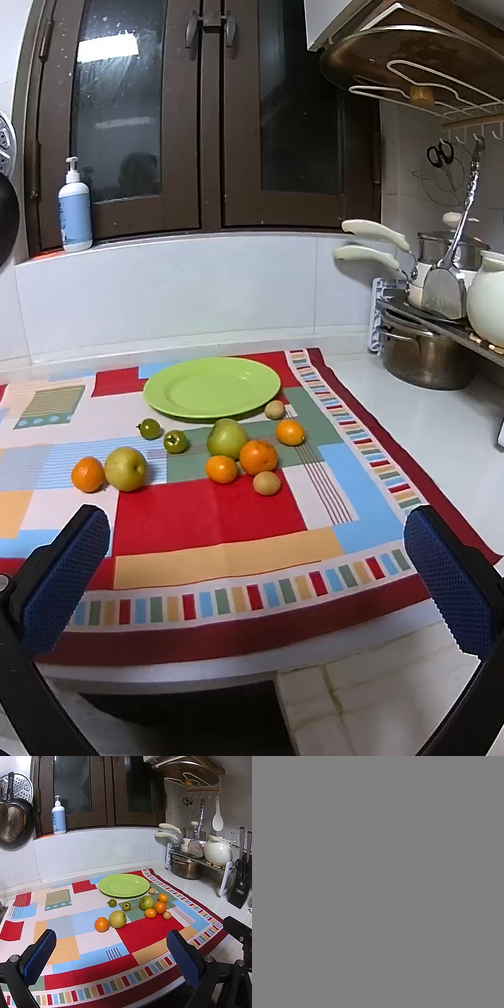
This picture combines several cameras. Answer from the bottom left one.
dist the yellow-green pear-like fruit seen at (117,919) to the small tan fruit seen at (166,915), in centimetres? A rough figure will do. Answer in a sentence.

The Euclidean distance from the yellow-green pear-like fruit seen at (117,919) to the small tan fruit seen at (166,915) measures 15 cm.

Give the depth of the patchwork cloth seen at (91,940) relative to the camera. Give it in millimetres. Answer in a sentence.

In camera coordinates, the patchwork cloth seen at (91,940) has a depth of 331 mm.

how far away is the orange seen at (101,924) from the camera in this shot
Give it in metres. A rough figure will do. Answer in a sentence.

Measured from the camera, the orange seen at (101,924) is 0.35 m away.

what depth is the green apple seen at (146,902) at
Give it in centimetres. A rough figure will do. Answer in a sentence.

The green apple seen at (146,902) is at a depth of 41 cm.

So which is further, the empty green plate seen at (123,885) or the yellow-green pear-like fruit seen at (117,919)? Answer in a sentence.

Ranking the empty green plate seen at (123,885) and the yellow-green pear-like fruit seen at (117,919) by depth, the farther comes out as the empty green plate.

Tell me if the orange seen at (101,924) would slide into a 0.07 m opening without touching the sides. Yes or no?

Yes.

